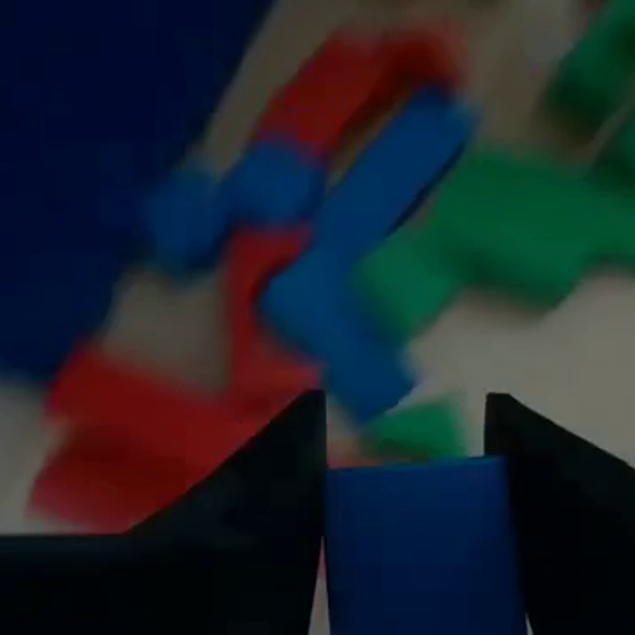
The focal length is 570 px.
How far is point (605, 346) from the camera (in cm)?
22.3
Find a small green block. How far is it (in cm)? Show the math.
Position in the image: (415, 433)
Endpoints: (370, 444), (459, 426)
Apparent size = sqrt((459 - 370)^2 + (444 - 426)^2) = 91 px
Physical size ≈ 3.0 cm
Depth = focal length * physical size / apparent size = 570 * 3.0 / 91 = 18.8 cm
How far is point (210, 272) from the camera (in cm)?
22.6
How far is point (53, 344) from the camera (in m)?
0.198
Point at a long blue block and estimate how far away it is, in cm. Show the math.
Position in the image: (309, 306)
Endpoints: (286, 269), (396, 400)
Apparent size = sqrt((396 - 286)^2 + (400 - 269)^2) = 171 px
Physical size ≈ 6.1 cm
Depth = focal length * physical size / apparent size = 570 * 6.1 / 171 = 20.3 cm
